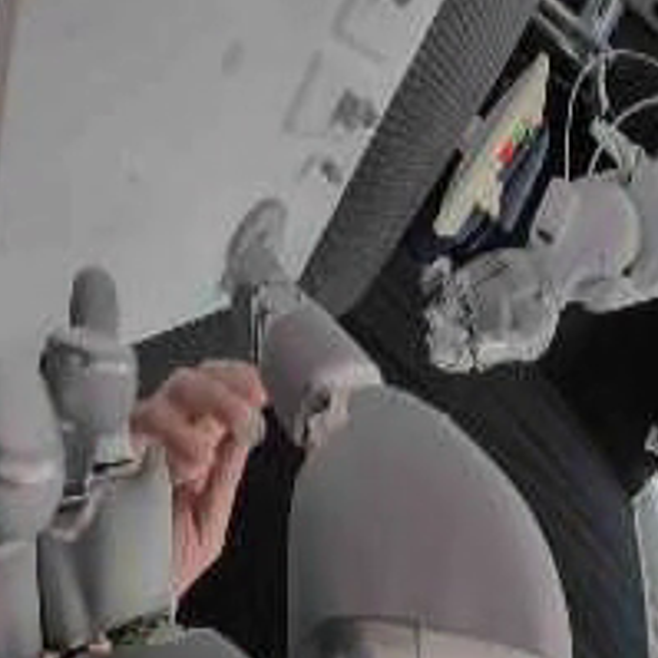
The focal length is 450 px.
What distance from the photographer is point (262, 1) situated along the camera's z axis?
221 millimetres

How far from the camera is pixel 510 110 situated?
4.439ft

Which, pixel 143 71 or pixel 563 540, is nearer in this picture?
pixel 143 71

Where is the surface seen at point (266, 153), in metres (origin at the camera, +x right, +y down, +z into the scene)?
(-0.042, -0.103, 0.318)

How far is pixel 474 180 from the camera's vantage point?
4.988ft

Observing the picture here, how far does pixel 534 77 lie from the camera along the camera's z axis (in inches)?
50.00

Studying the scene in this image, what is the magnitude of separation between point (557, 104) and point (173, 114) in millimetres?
2258

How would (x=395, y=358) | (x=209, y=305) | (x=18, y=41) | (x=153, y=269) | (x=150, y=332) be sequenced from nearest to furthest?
1. (x=18, y=41)
2. (x=153, y=269)
3. (x=150, y=332)
4. (x=209, y=305)
5. (x=395, y=358)

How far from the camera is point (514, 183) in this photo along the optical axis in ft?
5.579

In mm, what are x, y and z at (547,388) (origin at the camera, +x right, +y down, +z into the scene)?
(1300, 250, 2551)

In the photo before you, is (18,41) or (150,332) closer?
(18,41)

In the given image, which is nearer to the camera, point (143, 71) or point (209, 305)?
point (143, 71)

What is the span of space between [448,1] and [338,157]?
0.171 m

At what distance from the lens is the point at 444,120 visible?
2.033 ft

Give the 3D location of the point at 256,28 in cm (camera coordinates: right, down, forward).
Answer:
(-3.3, -13.6, 23.0)

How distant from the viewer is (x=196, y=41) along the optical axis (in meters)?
0.201

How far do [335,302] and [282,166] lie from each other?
0.401 meters

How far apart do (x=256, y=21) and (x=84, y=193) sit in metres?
0.122

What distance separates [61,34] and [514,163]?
176.7 centimetres

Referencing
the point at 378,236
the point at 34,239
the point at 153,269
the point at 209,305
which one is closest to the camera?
the point at 34,239

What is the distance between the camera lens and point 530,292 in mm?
447

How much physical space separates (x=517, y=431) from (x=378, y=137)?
188.8cm

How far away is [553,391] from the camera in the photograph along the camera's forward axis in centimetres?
257.8
